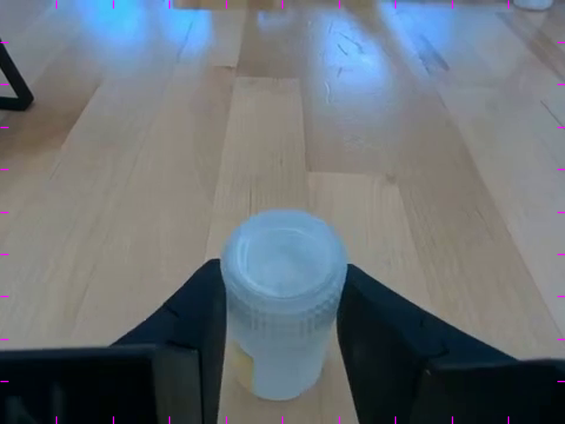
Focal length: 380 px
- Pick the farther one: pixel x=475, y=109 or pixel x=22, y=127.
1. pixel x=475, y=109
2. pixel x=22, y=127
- 1
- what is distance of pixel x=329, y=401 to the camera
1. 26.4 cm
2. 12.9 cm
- 2
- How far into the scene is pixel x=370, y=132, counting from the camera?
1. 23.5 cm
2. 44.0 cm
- 1
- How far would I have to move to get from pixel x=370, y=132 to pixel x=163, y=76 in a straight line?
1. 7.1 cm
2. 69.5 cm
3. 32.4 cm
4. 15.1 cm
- 4
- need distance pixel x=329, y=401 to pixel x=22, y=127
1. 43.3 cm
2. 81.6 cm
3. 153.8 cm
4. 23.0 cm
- 4
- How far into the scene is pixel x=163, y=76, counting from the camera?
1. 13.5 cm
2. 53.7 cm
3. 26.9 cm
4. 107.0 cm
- 3
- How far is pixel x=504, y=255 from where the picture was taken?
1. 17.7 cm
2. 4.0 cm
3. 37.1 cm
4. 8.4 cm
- 1
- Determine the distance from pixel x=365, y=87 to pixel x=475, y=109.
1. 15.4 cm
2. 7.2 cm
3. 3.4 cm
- 2
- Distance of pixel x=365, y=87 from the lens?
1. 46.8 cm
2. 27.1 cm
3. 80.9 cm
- 2
